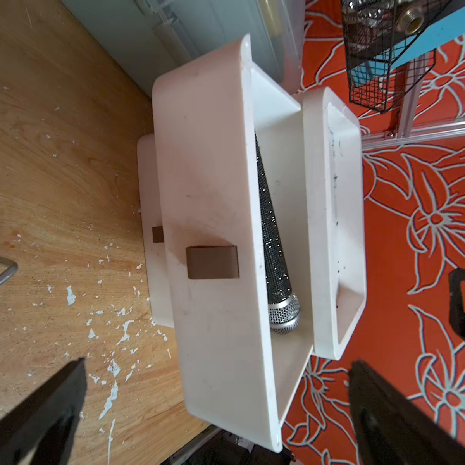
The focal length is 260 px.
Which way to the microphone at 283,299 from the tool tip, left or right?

right

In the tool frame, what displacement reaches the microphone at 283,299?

Right: 7.6 centimeters, down: 10.4 centimeters and forward: 15.3 centimeters.

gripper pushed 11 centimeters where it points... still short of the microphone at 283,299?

Yep.

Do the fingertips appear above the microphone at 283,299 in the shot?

Nope.

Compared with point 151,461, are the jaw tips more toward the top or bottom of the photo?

Top.

